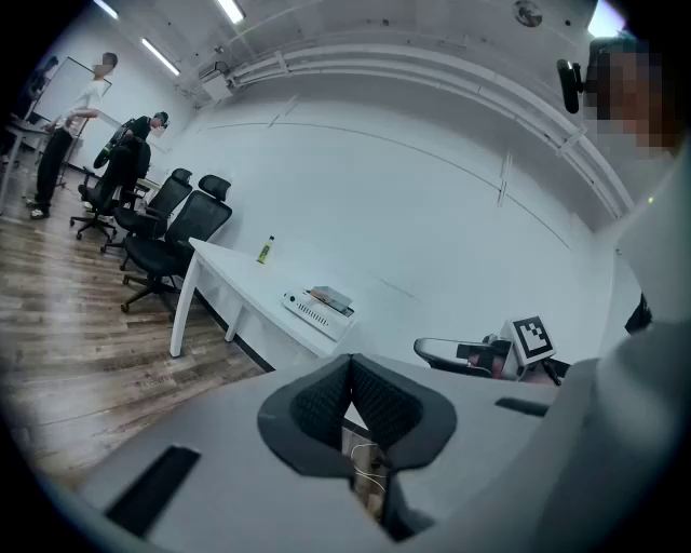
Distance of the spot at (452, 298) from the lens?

0.944 metres

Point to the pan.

I can't tell, because I don't see any pan.

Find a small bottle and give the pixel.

(266, 250)

